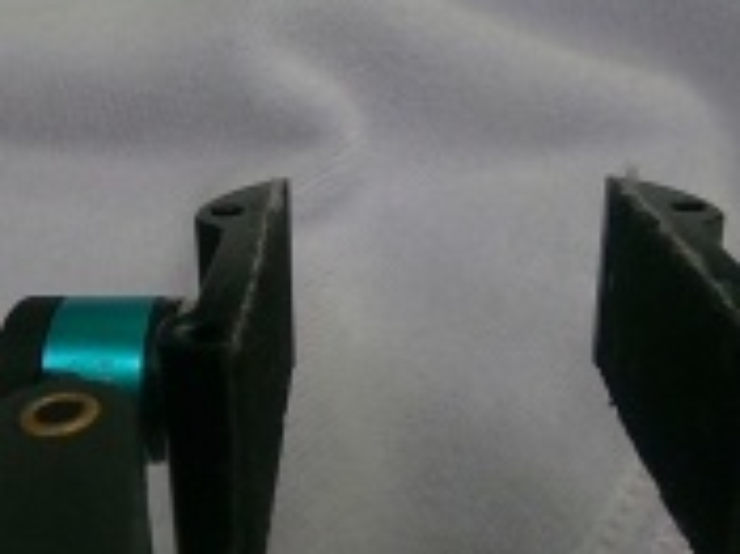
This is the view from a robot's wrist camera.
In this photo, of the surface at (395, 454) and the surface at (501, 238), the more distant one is the surface at (501, 238).
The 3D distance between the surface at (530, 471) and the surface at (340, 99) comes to 8.6cm.
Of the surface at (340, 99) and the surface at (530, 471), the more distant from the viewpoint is the surface at (340, 99).
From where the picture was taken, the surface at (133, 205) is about 17.1cm away.
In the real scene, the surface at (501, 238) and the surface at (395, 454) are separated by 4.4cm, point to point.
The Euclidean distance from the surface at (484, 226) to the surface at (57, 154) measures 8.6cm.
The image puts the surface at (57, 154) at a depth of 18.0cm.
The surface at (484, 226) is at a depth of 16.3cm.
